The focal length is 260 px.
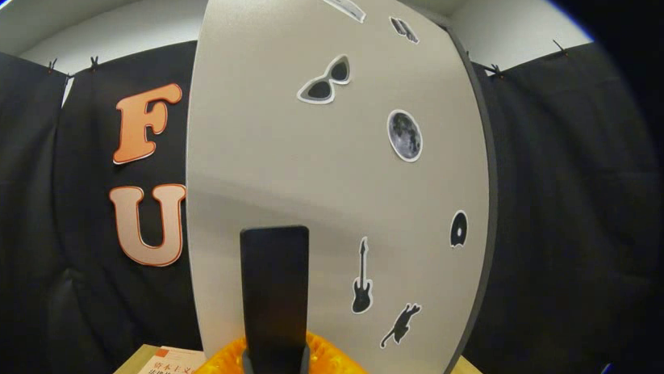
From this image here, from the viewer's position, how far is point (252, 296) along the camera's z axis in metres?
0.12

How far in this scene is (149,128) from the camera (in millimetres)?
710

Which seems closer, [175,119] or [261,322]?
[261,322]

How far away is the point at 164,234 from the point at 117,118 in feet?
1.76

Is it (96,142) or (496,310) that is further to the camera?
(496,310)

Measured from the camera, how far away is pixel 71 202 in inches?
24.10

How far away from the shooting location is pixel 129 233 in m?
0.66

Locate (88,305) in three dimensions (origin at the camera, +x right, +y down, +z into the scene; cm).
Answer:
(-88.6, 47.8, 56.2)

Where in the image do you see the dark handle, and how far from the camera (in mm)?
(274, 285), 124 mm

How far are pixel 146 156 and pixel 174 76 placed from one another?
0.36 meters

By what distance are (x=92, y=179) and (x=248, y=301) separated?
3.151ft

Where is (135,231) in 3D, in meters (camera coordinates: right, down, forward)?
(-0.623, 0.145, 0.663)

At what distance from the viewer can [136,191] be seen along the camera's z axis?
68.0 centimetres

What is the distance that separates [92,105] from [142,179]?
0.49m

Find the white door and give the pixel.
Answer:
(336,188)

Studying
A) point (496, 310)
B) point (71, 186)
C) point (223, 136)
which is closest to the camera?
point (223, 136)

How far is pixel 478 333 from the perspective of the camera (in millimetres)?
869

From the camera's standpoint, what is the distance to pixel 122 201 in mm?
667

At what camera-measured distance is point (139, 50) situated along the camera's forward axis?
782mm
